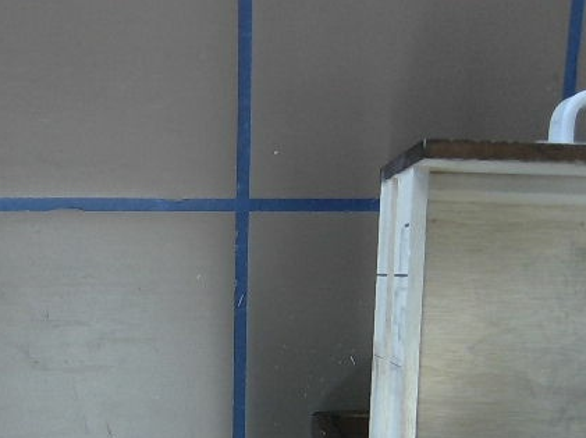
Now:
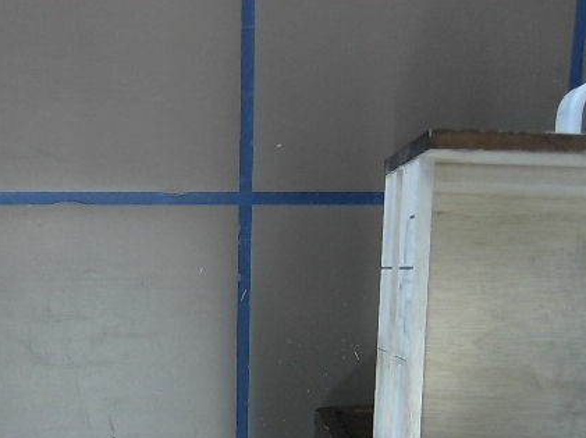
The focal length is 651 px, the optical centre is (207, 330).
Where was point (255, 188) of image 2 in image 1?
[252, 195]
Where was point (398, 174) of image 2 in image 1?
[393, 182]
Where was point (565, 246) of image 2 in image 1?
[559, 254]
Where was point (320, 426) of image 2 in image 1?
[317, 430]
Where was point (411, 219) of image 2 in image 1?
[406, 227]
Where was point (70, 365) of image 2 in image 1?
[68, 369]
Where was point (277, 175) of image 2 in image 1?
[274, 182]
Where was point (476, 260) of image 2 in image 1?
[471, 267]
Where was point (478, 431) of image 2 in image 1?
[472, 436]
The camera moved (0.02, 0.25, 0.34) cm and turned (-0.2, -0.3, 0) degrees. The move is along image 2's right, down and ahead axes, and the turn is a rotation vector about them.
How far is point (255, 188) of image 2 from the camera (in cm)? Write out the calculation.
Same point in image 1: (252, 195)
Lens distortion: small
Corrected for the turn = (252, 195) rotated by (0.2, 0.3, 0) degrees = (255, 193)
Parallax in y = 193 − 188 = 5 px, too small to triangulate
Estimated depth ≈ 48.6 cm
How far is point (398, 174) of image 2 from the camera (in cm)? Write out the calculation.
Same point in image 1: (393, 182)
Lens distortion: small
Corrected for the turn = (393, 182) rotated by (0.2, 0.3, 0) degrees = (397, 179)
Parallax in y = 179 − 174 = 5 px, too small to triangulate
Estimated depth ≈ 35.8 cm
